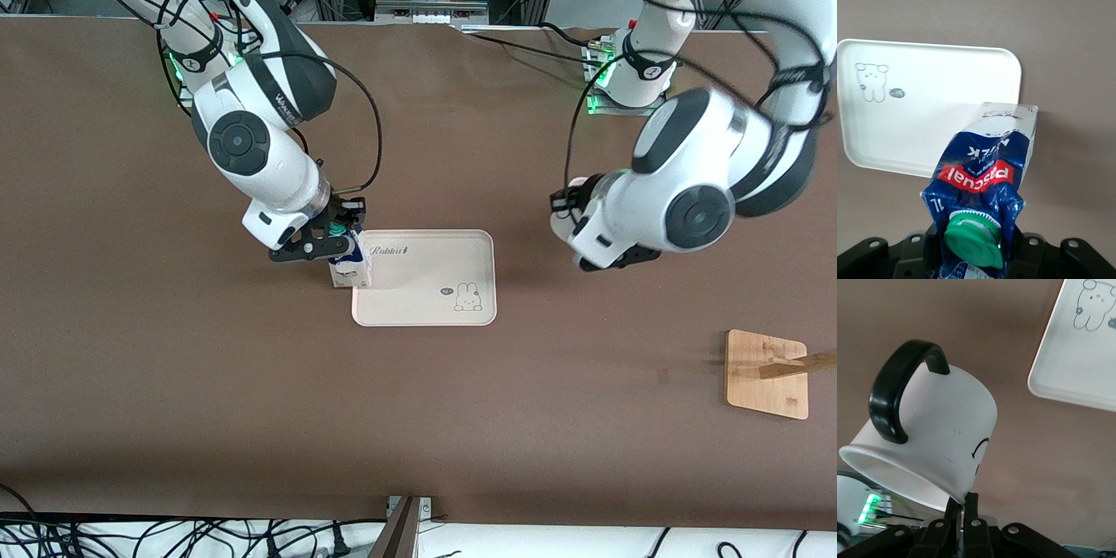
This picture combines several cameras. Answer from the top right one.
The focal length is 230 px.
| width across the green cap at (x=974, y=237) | 31 millimeters |
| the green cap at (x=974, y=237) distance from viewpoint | 112 millimeters |
